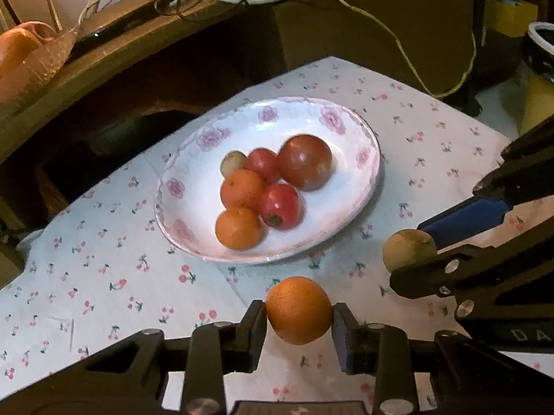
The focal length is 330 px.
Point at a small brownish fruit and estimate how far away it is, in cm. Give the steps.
Position in the image: (232, 161)
Opposite edges: (219, 169), (244, 154)
Size in the image = sqrt((244 - 219)^2 + (169 - 154)^2) = 29 px
Physical size ≈ 2.4 cm
Depth = focal length * physical size / size in the image = 330 * 2.4 / 29 = 27.3 cm
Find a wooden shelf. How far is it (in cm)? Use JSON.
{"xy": [127, 44], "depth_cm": 26.1}
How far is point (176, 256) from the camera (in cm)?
25.4
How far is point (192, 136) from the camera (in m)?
0.291
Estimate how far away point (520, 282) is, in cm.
7.9
